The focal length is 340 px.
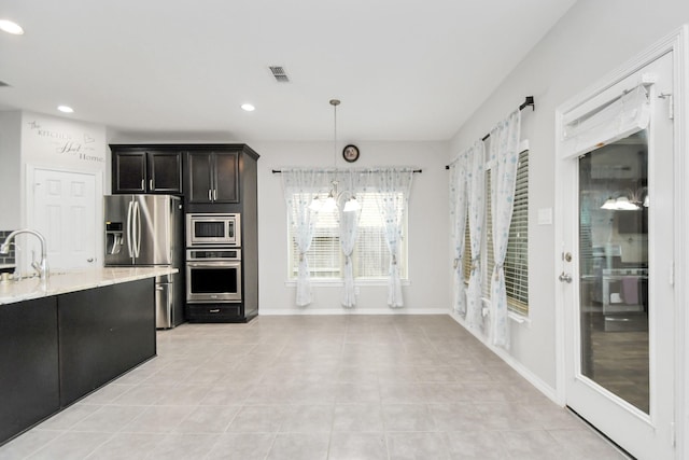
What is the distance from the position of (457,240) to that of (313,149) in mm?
2620

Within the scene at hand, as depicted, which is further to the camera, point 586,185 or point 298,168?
point 298,168

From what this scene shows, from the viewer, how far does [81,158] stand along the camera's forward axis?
4.61 m

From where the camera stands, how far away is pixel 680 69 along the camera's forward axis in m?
1.53

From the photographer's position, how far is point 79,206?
4.54 metres

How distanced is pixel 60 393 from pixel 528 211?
400cm

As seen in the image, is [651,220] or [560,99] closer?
[651,220]

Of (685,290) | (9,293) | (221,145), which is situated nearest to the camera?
(685,290)

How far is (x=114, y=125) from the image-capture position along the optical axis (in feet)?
15.5

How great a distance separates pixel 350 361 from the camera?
343 centimetres

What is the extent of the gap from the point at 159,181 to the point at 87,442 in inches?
143

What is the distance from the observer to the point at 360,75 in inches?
128

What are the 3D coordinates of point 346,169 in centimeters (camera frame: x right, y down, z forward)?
(3, -96, 538)

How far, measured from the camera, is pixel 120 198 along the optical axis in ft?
15.2

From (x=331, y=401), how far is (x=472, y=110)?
3.63m

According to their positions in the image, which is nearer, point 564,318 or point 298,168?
point 564,318

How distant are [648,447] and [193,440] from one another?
8.37 ft

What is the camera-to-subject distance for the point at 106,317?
116 inches

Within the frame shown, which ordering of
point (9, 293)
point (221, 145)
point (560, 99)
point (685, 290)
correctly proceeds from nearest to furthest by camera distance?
point (685, 290)
point (9, 293)
point (560, 99)
point (221, 145)

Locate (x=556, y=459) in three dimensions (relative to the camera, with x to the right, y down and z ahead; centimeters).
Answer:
(118, 128, 189)

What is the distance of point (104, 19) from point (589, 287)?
3.82m

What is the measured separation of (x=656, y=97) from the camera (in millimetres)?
1663

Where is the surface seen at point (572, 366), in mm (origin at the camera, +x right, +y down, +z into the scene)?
(1585, 952, 2354)
